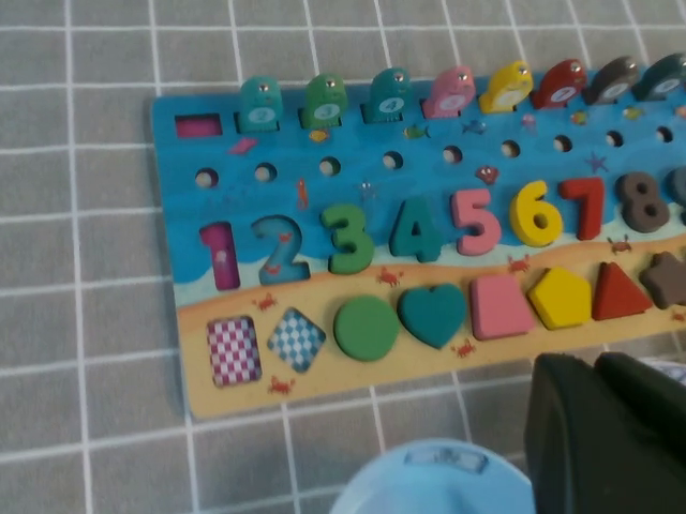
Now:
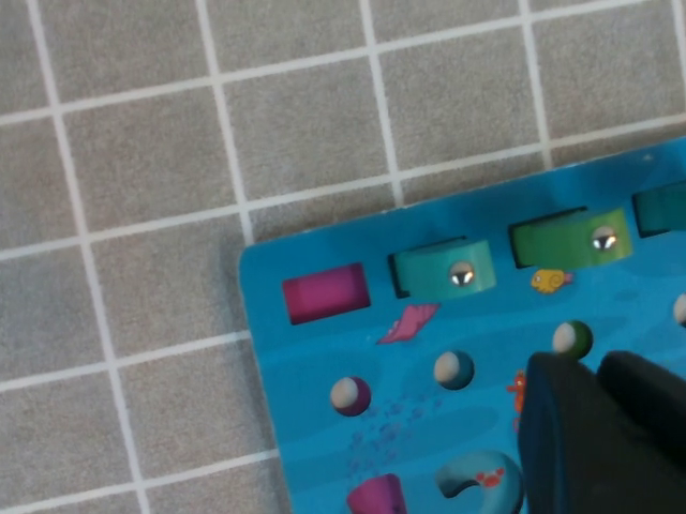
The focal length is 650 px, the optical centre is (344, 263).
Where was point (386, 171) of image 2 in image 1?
[236, 80]
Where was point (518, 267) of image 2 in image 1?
[302, 128]
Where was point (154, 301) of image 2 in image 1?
[102, 121]
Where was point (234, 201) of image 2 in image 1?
[153, 81]
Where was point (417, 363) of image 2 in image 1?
[245, 166]
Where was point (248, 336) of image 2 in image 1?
[152, 146]
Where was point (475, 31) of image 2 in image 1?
[286, 29]
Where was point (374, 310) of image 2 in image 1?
[224, 136]
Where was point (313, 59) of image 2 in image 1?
[204, 27]
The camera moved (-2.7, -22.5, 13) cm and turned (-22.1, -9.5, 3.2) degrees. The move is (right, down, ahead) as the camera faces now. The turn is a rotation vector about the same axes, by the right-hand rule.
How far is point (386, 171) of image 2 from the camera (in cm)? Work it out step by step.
Same point in image 1: (236, 80)
Lens distortion: small
With the camera's turn undone = (236, 80) rotated by (22.1, 9.5, -3.2) degrees = (315, -230)
Disparity in y = -230 - 171 = -401 px
Pixels from centre = -230 - 263 = -493 px
Depth = (focal length * move down - pixels from centre * move ahead) / disparity = (650 * (-22.5) - (-493) * 13) / (-401) = (-14625 - (-6409)) / (-401) = -8216 / (-401) = 20.5 cm
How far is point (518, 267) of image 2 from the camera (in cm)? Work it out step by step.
Same point in image 1: (302, 128)
Lens distortion: small
With the camera's turn undone = (302, 128) rotated by (22.1, 9.5, -3.2) degrees = (397, -174)
Disparity in y = -174 - 267 = -441 px
Pixels from centre = -174 - 263 = -437 px
Depth = (focal length * move down - pixels from centre * move ahead) / disparity = (650 * (-22.5) - (-437) * 13) / (-441) = (-14625 - (-5681)) / (-441) = -8944 / (-441) = 20.3 cm
